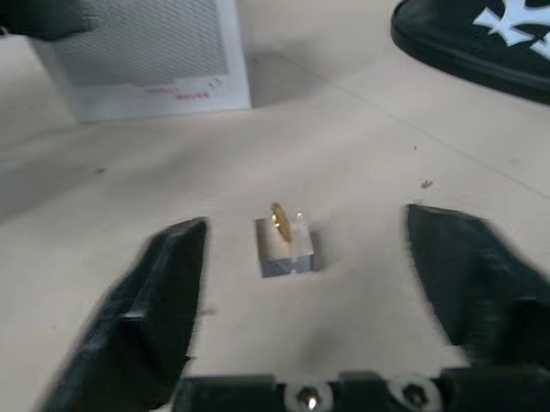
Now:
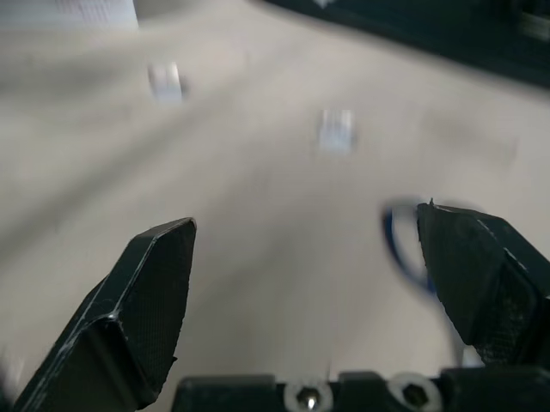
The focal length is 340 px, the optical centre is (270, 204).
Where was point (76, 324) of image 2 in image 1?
on the gripper
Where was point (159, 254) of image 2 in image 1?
on the gripper
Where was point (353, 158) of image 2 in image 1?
out of view
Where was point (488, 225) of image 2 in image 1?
on the gripper
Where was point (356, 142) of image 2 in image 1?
out of view
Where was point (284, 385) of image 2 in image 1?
on the gripper
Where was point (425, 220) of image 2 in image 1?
on the gripper
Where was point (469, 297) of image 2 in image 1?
on the gripper
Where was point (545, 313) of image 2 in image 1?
on the gripper
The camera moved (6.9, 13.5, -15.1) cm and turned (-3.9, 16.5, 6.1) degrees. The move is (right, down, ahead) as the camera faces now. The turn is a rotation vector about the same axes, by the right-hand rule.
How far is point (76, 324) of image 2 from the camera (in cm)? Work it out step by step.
Match in image 1: it moves with the camera, so can't triangulate
Depth by eye ~ 5.8 cm
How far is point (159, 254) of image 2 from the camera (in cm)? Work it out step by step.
Match in image 1: it moves with the camera, so can't triangulate
Depth by eye ~ 7.6 cm
